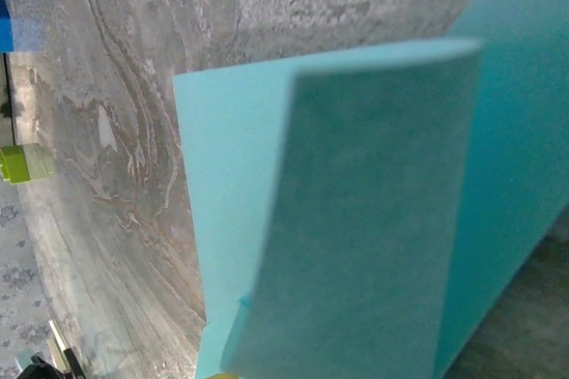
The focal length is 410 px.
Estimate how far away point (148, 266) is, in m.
0.16
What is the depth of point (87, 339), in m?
0.37
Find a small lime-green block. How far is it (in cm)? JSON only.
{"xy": [15, 173], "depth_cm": 42.1}
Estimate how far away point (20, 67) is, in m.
0.30
